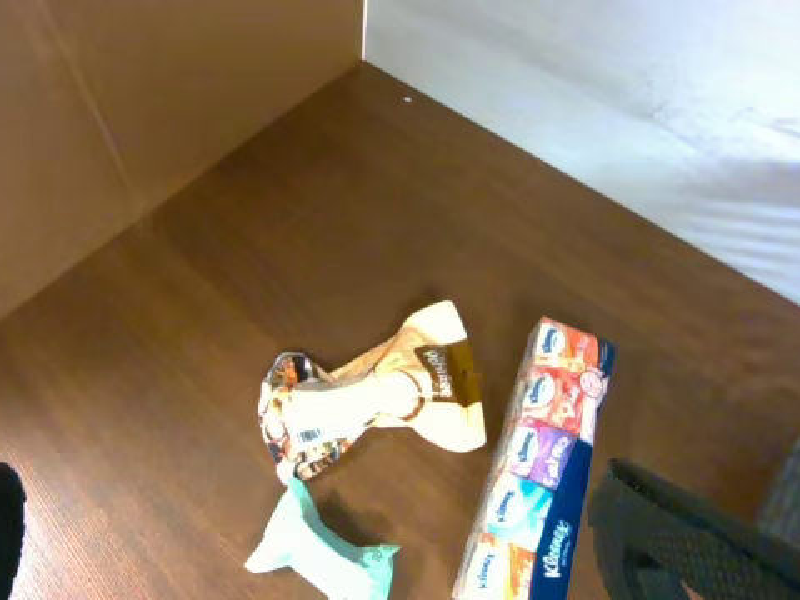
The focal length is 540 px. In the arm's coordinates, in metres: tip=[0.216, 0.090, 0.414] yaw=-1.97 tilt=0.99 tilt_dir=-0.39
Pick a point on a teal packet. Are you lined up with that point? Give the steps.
Teal packet: pixel (347, 569)
Where the gripper would land if it went straight down: (335, 595)
Offset right in the picture ≈ 0.010 m
Offset up in the picture ≈ 0.016 m
Picture right, in the arm's axes = (cos(yaw), sin(yaw)) = (cos(-1.97), sin(-1.97)) = (-0.389, -0.921)
Picture up, in the arm's axes = (-sin(yaw), cos(yaw)) = (0.921, -0.389)
Move = offset right × picture right + offset up × picture up = 0.010 × (-0.389, -0.921) + 0.016 × (0.921, -0.389) = (0.011, -0.015) m
New position = tip + move = (0.216, 0.090) + (0.011, -0.015) = (0.227, 0.075) m
Distance to move = √(0.011² + (-0.015)²) = 0.019 m
Lined up (within 0.02 m)? 0.019 < 0.02, so yes
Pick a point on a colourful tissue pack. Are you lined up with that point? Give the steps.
Colourful tissue pack: pixel (529, 517)
Where the gripper would land if it went straight down: (335, 595)
Offset right in the picture ≈ 0.158 m
Offset up in the picture ≈ 0.053 m
Picture right, in the arm's axes = (cos(yaw), sin(yaw)) = (cos(-1.97), sin(-1.97)) = (-0.389, -0.921)
Picture up, in the arm's axes = (-sin(yaw), cos(yaw)) = (0.921, -0.389)
Move = offset right × picture right + offset up × picture up = 0.158 × (-0.389, -0.921) + 0.053 × (0.921, -0.389) = (-0.013, -0.166) m
New position = tip + move = (0.216, 0.090) + (-0.013, -0.166) = (0.203, -0.076) m
Distance to move = √((-0.013)² + (-0.166)²) = 0.167 m
Lined up (within 0.02 m)? 0.167 ≥ 0.02, so no
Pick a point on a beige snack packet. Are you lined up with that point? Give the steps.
Beige snack packet: pixel (405, 385)
Where the gripper would land if it went straight down: (335, 595)
Offset right in the picture ≈ 0.067 m
Offset up in the picture ≈ 0.176 m
Picture right, in the arm's axes = (cos(yaw), sin(yaw)) = (cos(-1.97), sin(-1.97)) = (-0.389, -0.921)
Picture up, in the arm's axes = (-sin(yaw), cos(yaw)) = (0.921, -0.389)
Move = offset right × picture right + offset up × picture up = 0.067 × (-0.389, -0.921) + 0.176 × (0.921, -0.389) = (0.136, -0.130) m
New position = tip + move = (0.216, 0.090) + (0.136, -0.130) = (0.352, -0.040) m
Distance to move = √(0.136² + (-0.130)²) = 0.188 m
Lined up (within 0.02 m)? 0.188 ≥ 0.02, so no
